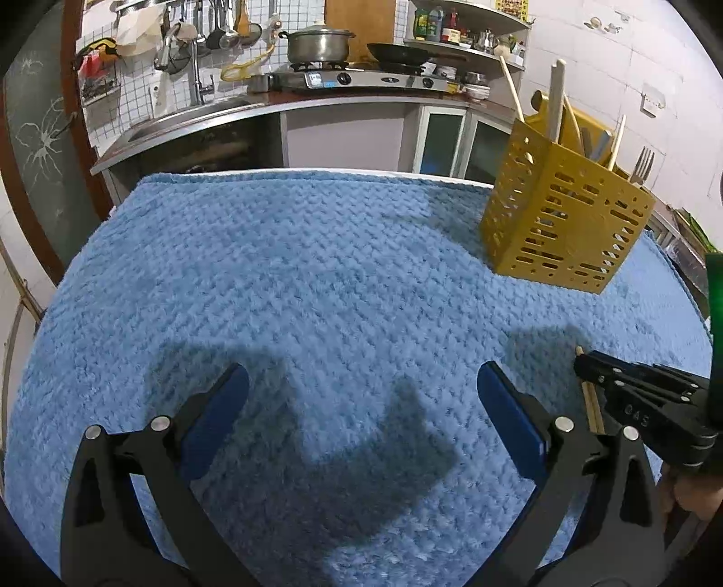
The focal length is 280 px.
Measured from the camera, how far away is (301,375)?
16.0 cm

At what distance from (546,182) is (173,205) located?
38.3cm

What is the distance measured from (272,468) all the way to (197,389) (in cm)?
6.8

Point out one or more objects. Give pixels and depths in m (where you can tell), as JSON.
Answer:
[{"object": "fork", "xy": [642, 165]}, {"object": "yellow slotted utensil holder", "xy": [565, 217], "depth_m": 0.178}, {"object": "gas stove", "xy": [362, 79], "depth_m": 0.820}, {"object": "blue towel", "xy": [316, 280], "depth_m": 0.211}, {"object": "sink", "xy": [190, 118], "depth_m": 0.673}]

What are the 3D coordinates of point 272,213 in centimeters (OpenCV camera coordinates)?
(-9.0, -7.7, 26.9)

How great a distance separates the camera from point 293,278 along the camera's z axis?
0.211 metres

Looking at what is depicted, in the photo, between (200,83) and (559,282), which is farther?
(200,83)

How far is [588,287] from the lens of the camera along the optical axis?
0.226m

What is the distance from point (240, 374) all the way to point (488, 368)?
101 mm

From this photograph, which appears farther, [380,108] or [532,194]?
[380,108]

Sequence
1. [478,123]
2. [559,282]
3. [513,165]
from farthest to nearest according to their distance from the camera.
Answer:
1. [478,123]
2. [559,282]
3. [513,165]

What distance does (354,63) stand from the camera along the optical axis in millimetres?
1117

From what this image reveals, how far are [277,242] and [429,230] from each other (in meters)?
0.145

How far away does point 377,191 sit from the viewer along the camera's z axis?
0.314m

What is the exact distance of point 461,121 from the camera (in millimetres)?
1124

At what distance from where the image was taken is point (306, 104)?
728 millimetres

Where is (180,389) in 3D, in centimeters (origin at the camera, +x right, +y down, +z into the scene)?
(-11.4, 6.4, 14.1)

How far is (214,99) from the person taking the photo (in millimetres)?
877
